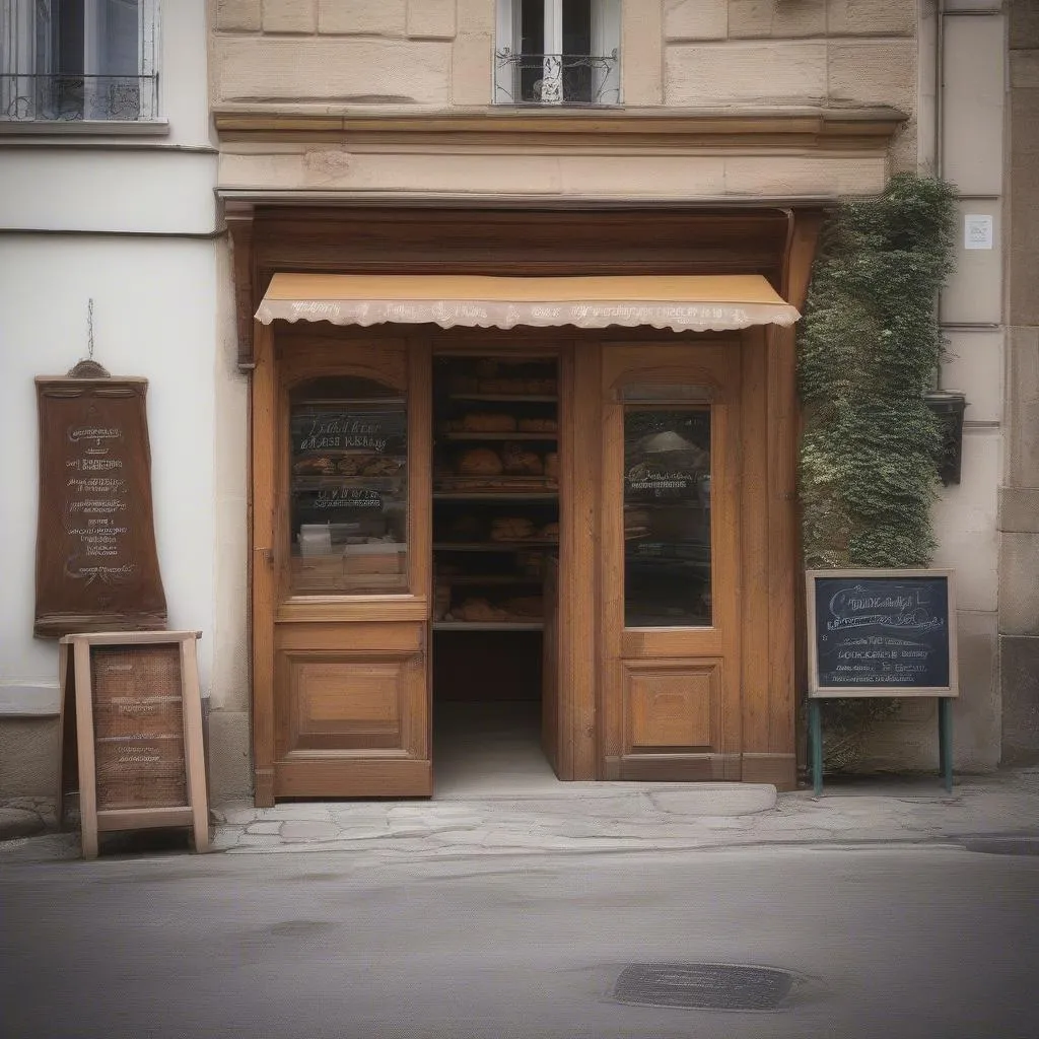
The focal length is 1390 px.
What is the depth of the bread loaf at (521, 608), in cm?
1159.4
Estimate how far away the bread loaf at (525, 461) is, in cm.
1126.6
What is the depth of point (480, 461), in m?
11.188
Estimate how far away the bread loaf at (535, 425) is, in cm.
1130.5
